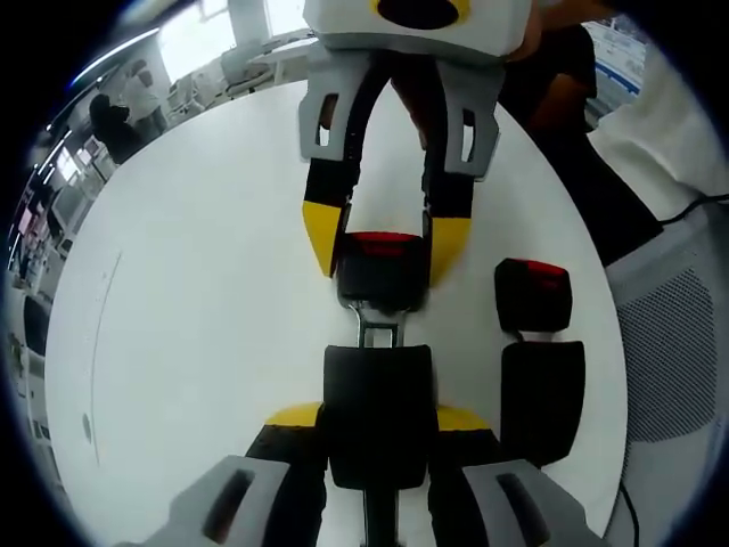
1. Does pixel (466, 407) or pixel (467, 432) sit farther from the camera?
Pixel (466, 407).
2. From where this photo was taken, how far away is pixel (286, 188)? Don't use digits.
Nineteen centimetres.
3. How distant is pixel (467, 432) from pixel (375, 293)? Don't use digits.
Eight centimetres.
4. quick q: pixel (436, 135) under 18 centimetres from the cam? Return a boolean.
True
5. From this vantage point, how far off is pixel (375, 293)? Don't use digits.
Thirteen centimetres.
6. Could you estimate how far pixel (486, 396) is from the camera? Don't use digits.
Thirteen centimetres.
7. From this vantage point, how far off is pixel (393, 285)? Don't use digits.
Thirteen centimetres.
